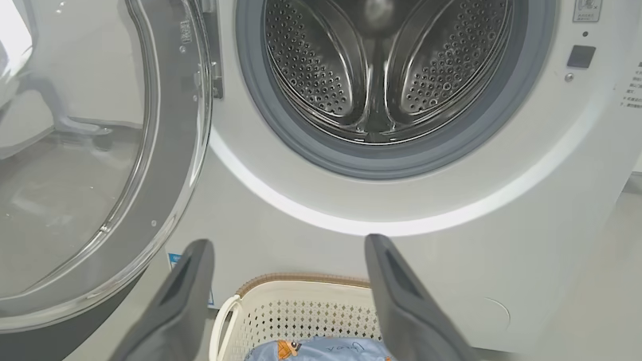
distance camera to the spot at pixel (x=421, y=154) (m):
0.485
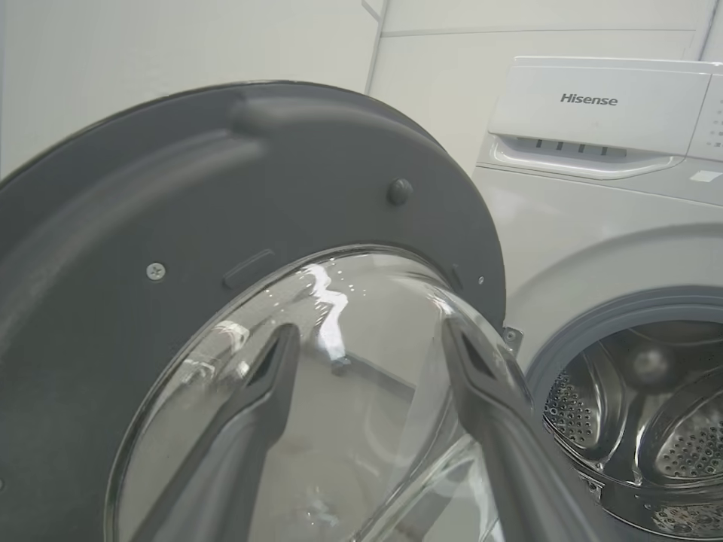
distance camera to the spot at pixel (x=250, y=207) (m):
0.116
